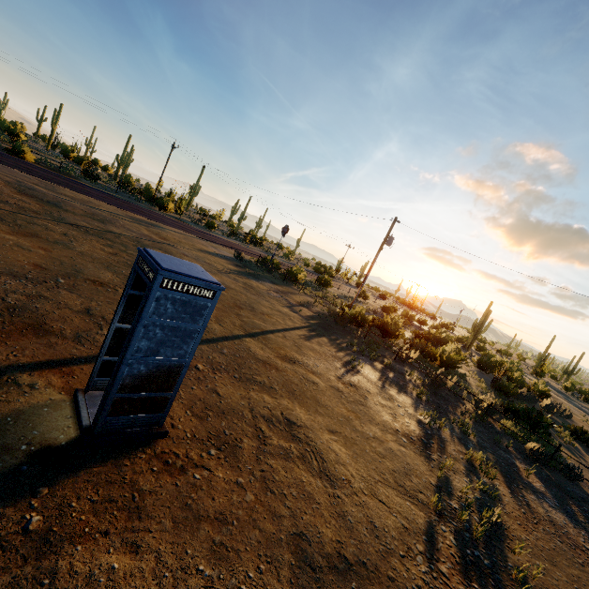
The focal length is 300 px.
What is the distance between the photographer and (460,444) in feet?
33.7

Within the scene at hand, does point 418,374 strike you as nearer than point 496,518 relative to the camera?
No

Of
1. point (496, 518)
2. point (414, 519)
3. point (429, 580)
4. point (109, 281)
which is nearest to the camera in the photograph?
point (429, 580)

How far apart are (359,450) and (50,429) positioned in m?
6.11

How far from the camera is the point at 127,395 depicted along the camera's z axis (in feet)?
14.0

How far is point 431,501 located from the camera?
6.32 m

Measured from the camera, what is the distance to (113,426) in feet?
14.3

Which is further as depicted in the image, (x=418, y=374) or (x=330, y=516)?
(x=418, y=374)

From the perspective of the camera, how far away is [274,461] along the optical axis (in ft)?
18.2

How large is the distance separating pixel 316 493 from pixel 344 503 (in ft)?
1.87

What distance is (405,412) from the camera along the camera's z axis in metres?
10.9

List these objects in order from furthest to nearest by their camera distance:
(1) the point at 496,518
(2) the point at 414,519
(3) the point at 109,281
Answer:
1. (3) the point at 109,281
2. (1) the point at 496,518
3. (2) the point at 414,519

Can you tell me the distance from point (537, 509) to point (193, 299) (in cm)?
1092

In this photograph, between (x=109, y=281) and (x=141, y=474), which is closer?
(x=141, y=474)

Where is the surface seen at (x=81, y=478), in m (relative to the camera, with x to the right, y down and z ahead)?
(-2.64, 2.29, 3.71)

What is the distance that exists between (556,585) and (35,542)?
28.8 feet

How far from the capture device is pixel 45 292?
7.57 metres

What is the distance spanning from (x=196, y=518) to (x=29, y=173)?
26180 mm

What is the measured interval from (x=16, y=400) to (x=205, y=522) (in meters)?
3.26

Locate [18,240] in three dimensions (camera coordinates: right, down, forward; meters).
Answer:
(-9.11, -1.77, 9.96)

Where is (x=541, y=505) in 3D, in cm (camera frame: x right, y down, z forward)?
(717, 614, 864)

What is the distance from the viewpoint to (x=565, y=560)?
21.9ft

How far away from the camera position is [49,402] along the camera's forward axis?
4566 millimetres
